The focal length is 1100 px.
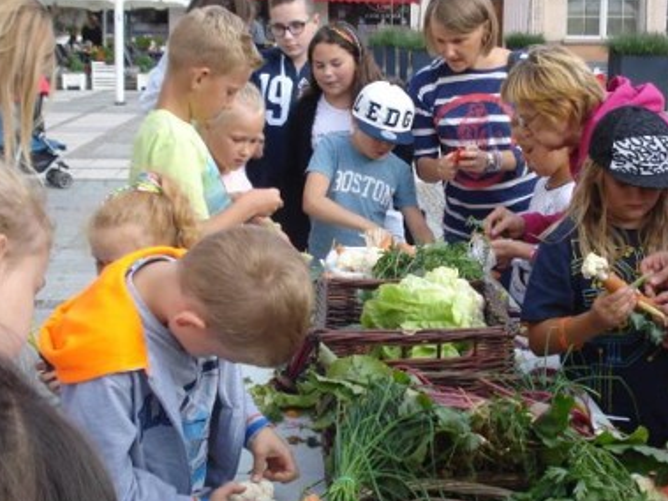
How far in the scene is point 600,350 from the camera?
9.17 ft

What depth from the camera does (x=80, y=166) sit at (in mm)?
12469

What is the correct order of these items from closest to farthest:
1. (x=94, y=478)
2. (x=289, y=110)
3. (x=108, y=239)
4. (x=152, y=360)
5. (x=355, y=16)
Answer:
(x=94, y=478) → (x=152, y=360) → (x=108, y=239) → (x=289, y=110) → (x=355, y=16)

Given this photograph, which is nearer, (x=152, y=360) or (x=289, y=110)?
(x=152, y=360)

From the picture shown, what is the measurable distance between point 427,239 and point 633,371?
1556mm

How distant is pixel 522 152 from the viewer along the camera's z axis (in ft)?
12.5

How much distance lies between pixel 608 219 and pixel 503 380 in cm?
67

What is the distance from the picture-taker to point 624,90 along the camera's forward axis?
3.18 m

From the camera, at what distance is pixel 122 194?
10.1 ft

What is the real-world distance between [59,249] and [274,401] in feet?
18.5

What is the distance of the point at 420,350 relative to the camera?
254 centimetres

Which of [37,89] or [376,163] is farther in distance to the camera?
[376,163]

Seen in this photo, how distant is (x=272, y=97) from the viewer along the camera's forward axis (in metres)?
4.88

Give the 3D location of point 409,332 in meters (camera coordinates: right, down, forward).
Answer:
(0.17, 0.18, 2.45)

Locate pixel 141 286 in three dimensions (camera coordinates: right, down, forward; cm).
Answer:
(-37, 7, 212)

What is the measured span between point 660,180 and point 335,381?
3.26 feet

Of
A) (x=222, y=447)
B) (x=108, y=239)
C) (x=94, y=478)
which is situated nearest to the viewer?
(x=94, y=478)

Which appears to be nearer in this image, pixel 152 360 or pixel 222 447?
pixel 152 360

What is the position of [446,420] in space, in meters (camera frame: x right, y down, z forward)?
(0.21, 0.31, 2.01)

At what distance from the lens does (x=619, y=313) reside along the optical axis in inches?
99.6

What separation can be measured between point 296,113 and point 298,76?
323mm

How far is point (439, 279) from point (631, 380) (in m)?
0.55

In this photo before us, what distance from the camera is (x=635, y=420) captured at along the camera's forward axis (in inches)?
108
